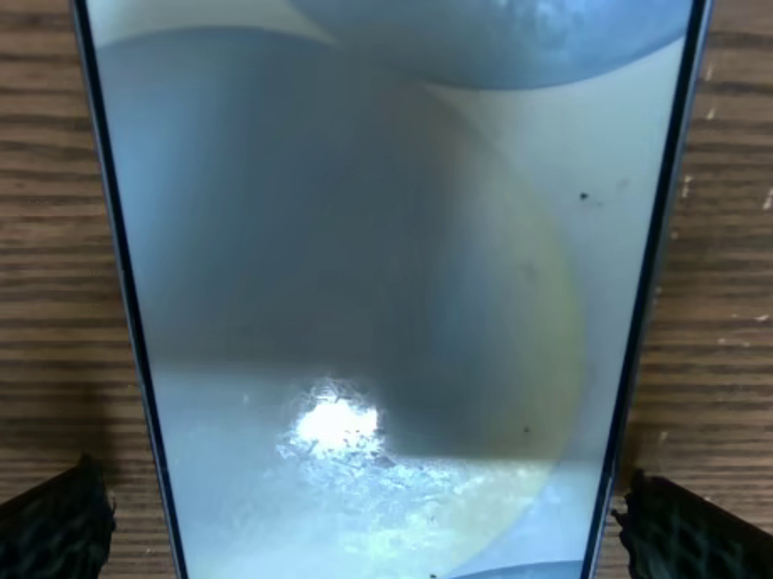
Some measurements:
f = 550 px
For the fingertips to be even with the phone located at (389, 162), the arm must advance 0.3 inches.
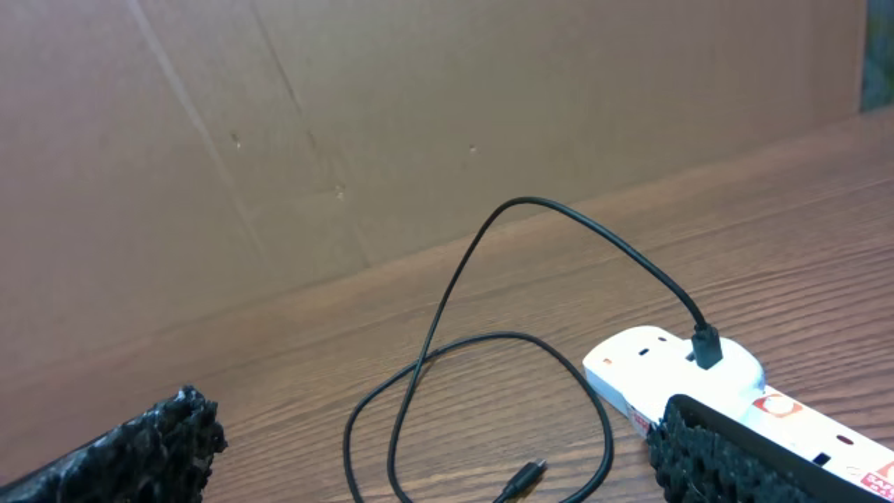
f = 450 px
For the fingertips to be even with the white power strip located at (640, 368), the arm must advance 6.3 inches.
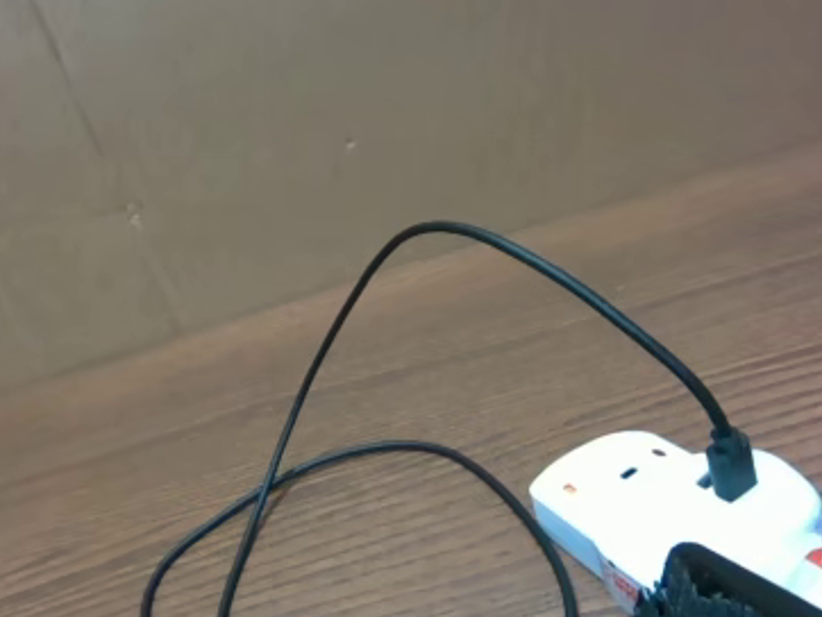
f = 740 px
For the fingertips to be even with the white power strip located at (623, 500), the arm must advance 6.2 inches.
